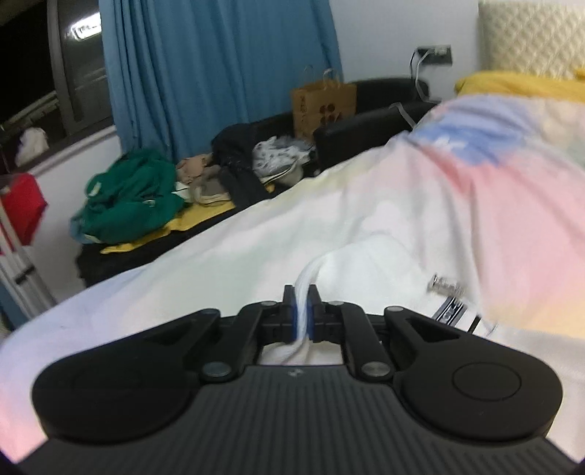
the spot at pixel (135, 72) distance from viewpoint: 919 millimetres
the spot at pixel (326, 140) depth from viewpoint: 719 millimetres
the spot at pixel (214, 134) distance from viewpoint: 1258 millimetres
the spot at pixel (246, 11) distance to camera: 1177 millimetres
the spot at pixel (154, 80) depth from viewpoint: 1001 millimetres
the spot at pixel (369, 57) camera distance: 1434 millimetres
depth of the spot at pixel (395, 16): 1109 millimetres
